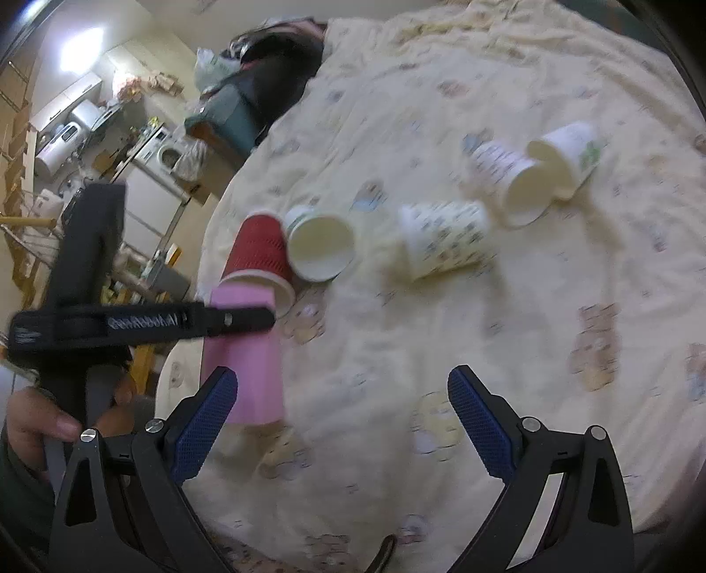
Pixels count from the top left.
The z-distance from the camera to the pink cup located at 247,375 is 0.158 m.
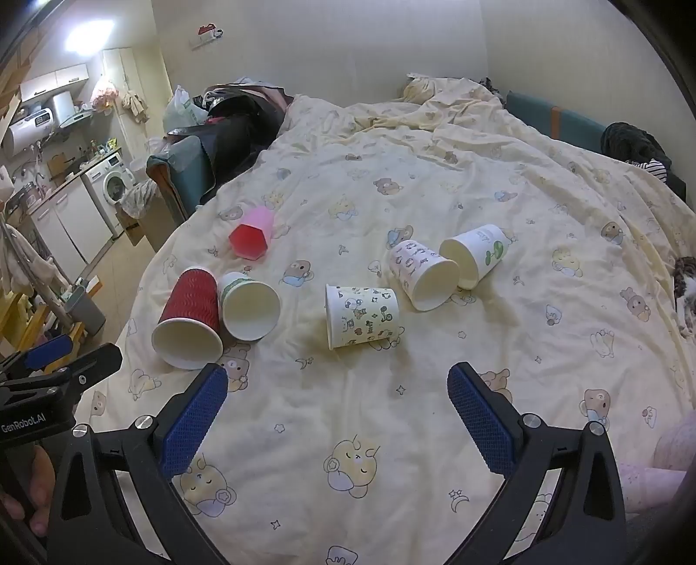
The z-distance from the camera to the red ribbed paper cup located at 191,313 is 0.256 m.
